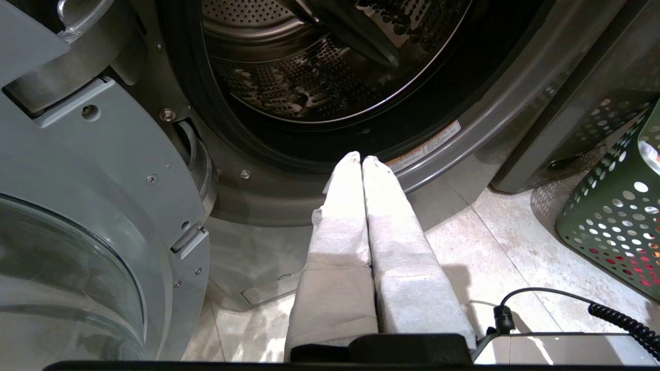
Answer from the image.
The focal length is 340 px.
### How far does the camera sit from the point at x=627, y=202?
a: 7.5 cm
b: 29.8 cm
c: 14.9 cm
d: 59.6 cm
d

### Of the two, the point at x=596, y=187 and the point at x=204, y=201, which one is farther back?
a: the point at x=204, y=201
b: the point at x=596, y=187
b

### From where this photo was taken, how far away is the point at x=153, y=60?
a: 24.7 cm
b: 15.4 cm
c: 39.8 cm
a

